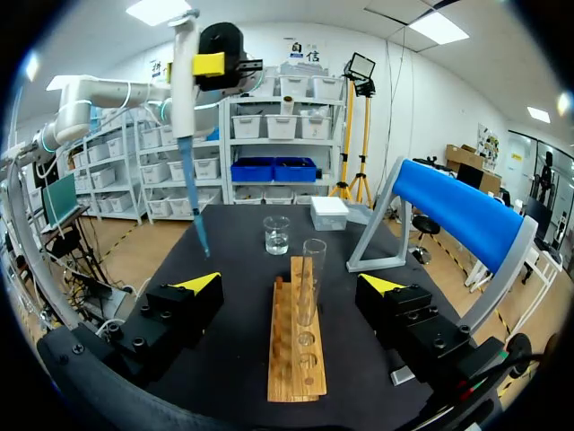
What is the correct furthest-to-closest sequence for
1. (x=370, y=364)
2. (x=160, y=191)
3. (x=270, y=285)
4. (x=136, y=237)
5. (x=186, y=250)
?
(x=160, y=191), (x=136, y=237), (x=186, y=250), (x=270, y=285), (x=370, y=364)

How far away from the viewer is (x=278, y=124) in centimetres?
158.6

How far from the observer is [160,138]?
1.675 meters

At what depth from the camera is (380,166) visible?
7.787ft

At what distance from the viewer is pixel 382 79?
6.147 feet

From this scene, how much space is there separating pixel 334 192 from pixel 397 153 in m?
1.328

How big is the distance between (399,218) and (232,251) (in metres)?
2.477

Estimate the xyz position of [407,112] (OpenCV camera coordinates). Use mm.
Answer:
(1669, -1398, 2068)

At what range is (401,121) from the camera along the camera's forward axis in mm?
2126

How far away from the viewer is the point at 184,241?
19.60 inches

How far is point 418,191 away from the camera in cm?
25.8

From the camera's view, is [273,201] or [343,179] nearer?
[343,179]

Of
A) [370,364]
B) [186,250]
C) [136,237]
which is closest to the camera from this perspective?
[370,364]

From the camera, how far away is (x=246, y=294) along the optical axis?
1.153ft

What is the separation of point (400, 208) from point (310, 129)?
5.526 ft

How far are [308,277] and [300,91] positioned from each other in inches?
73.07

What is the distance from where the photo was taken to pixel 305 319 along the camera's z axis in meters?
0.205

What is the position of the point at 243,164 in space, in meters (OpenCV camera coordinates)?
(-0.538, -0.517, 2.057)

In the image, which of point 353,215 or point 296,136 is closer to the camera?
point 353,215

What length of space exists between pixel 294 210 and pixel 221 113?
1.442m

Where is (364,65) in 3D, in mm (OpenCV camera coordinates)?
(672, -1318, 1260)

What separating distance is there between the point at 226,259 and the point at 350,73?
5.666ft

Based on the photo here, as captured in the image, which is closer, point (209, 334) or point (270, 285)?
point (209, 334)
